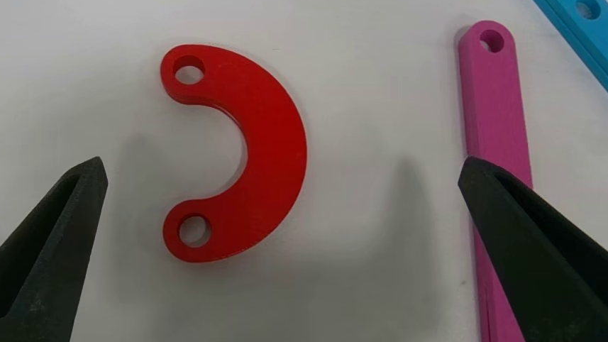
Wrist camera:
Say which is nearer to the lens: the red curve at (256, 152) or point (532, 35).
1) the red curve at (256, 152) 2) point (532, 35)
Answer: 1)
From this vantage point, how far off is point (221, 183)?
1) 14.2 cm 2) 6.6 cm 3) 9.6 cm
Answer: 1)
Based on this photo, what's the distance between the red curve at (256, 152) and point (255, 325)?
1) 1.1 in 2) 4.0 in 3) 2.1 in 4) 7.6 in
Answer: 3)
